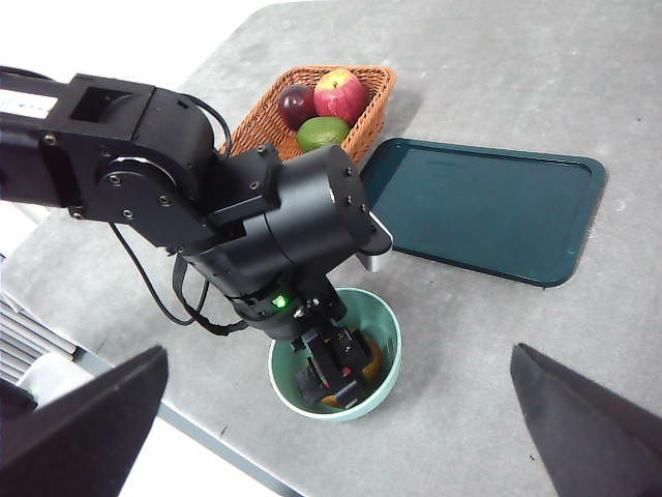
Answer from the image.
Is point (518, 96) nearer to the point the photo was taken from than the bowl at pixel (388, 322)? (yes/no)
No.
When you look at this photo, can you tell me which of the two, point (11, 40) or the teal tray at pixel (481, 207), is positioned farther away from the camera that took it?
I think point (11, 40).
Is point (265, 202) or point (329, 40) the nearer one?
Point (265, 202) is in front.
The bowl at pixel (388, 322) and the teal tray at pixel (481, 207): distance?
Estimated: 18.4 cm.
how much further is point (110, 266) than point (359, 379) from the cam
Point (110, 266) is 30.2 cm farther back.
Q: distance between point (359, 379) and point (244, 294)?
Just about 11.3 cm.
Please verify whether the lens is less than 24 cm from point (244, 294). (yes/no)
No.
